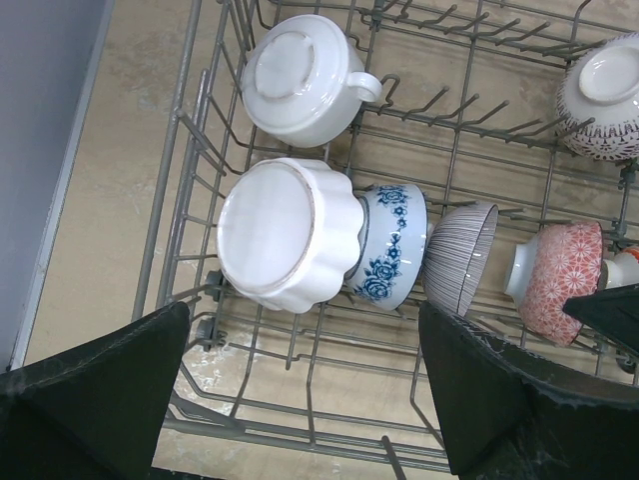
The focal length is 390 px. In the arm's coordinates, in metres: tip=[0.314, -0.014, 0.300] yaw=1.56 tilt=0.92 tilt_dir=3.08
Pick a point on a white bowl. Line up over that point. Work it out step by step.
White bowl: pixel (393, 232)
Going straight down, the gripper lands at: (300, 292)
Offset right in the image ≈ 0.073 m
Offset up in the image ≈ 0.047 m
Image right, in the arm's axes = (cos(yaw), sin(yaw)) = (cos(1.56), sin(1.56)) = (0.011, 1.000)
Image up, in the arm's axes = (-sin(yaw), cos(yaw)) = (-1.000, 0.011)
Move = offset right × image right + offset up × image up = 0.073 × (0.011, 1.000) + 0.047 × (-1.000, 0.011) = (-0.046, 0.074) m
Target = tip + move = (0.314, -0.014) + (-0.046, 0.074) = (0.268, 0.060) m
Distance to move = √((-0.046)² + 0.074²) = 0.087 m
Already lined up (within 0.02 m)? 0.087 ≥ 0.02, so no
